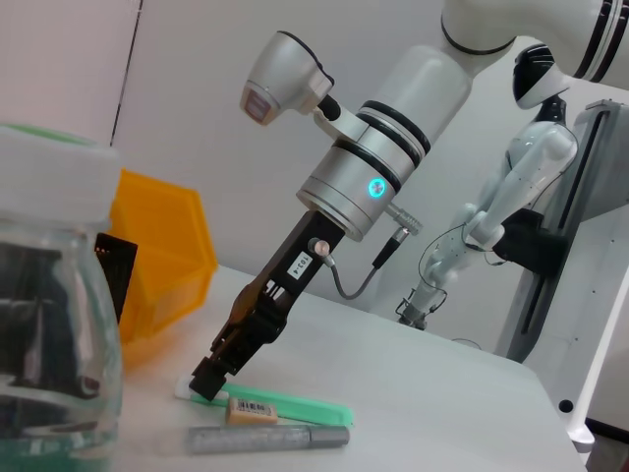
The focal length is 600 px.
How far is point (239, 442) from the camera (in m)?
0.370
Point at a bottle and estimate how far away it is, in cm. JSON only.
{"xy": [60, 341], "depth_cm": 14.1}
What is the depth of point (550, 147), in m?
1.760
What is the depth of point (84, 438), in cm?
14.6
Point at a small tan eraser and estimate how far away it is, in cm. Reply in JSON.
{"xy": [243, 412], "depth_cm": 39.8}
